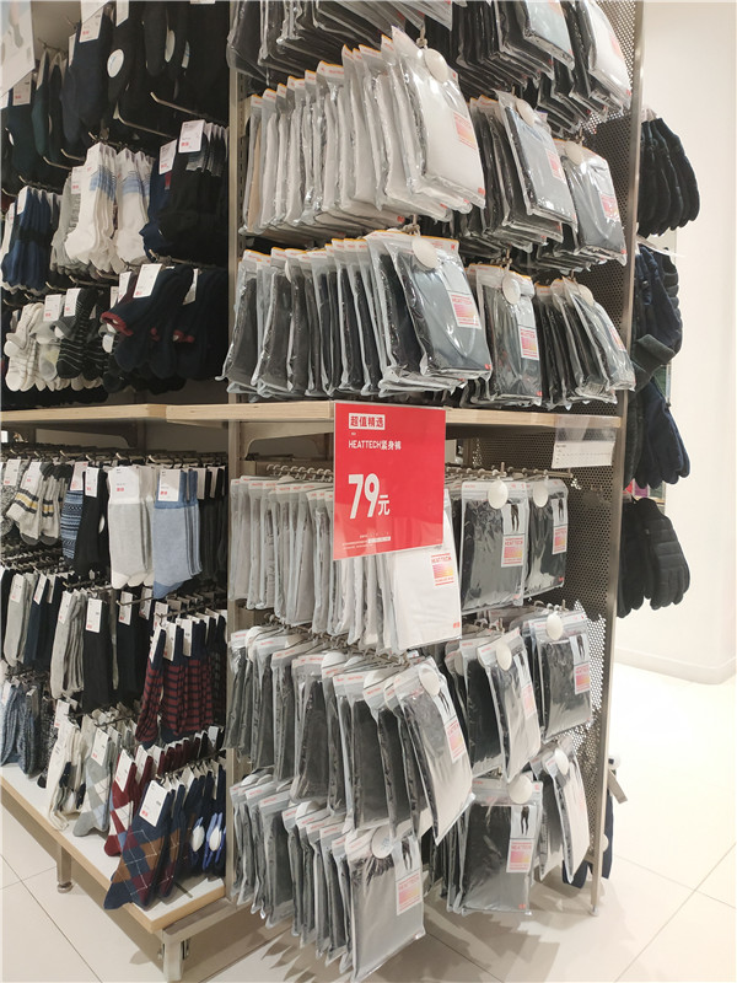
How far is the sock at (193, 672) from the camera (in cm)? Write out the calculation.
Edge pixels: (193, 622), (191, 733)
Physical size ≈ 24.0 cm
Size in pixels = √((193 - 191)² + (733 - 622)²) = 111 px
Focal length ≈ 680 px
Depth = focal length · physical size / size in pixels = 680 · 24.0 / 111 = 147.0 cm
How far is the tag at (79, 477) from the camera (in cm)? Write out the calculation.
Edge pixels: (80, 462), (76, 491)
Physical size ≈ 7.5 cm
Size in pixels = √((80 - 76)² + (491 - 462)²) = 29 px
Depth = focal length · physical size / size in pixels = 680 · 7.5 / 29 = 175.9 cm
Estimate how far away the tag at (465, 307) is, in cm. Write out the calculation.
Edge pixels: (449, 291), (481, 328)
Physical size ≈ 7.8 cm
Size in pixels = √((481 - 449)² + (328 - 291)²) = 49 px
Depth = focal length · physical size / size in pixels = 680 · 7.8 / 49 = 108.2 cm
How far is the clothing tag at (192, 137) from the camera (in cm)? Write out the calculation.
Edge pixels: (193, 120), (188, 154)
Physical size ≈ 7.0 cm
Size in pixels = √((193 - 188)² + (154 - 120)²) = 34 px
Depth = focal length · physical size / size in pixels = 680 · 7.0 / 34 = 140.0 cm
